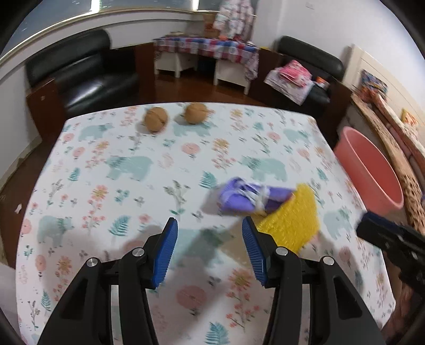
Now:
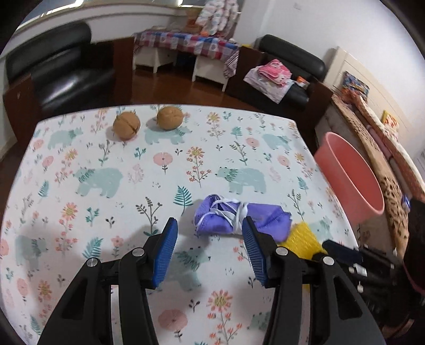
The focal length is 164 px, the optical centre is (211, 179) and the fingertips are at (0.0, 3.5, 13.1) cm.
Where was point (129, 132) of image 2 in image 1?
[158, 125]
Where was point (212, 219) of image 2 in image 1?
[236, 200]
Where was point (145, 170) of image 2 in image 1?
[174, 158]
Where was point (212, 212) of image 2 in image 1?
[236, 193]
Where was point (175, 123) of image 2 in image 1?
[201, 117]
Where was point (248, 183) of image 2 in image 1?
[270, 172]
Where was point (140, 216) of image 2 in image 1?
[169, 196]
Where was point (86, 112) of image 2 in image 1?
[116, 109]
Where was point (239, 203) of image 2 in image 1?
[262, 187]
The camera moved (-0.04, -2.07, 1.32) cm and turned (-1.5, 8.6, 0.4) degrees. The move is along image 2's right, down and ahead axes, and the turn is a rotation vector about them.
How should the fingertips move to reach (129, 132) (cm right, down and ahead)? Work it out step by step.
In image 1: (158, 125)
Lens distortion: too large to triangulate
Depth: about 17.8 cm
Right of the camera: about -10.1 cm
Down from the camera: about -5.9 cm
Offset = (right, down, depth) - fingertips = (-10.1, -5.9, 17.8) - (0.0, 3.5, 13.1) = (-10.1, -9.4, 4.7) cm
Between the fingers? no
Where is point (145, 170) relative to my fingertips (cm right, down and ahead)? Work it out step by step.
In image 1: (174, 158)
Lens distortion: small
Without the rotation = (174, 158) rotated by (1.5, -8.6, -0.4) degrees = (147, 153)
Disparity in y = 153 - 170 = -17 px
Pixels from centre = 153 - 179 = -26 px
Depth = (focal length * move down - pixels from centre * move ahead) / disparity = (164 * (-2.07) - (-26) * 1.32) / (-17) = (-339.48 - (-34.32)) / (-17) = -305.16 / (-17) = 18.0 cm
Right of the camera: about -7.6 cm
Down from the camera: about -1.1 cm
Offset = (right, down, depth) - fingertips = (-7.6, -1.1, 18.0) - (0.0, 3.5, 13.1) = (-7.6, -4.6, 4.9) cm
Between the fingers? no
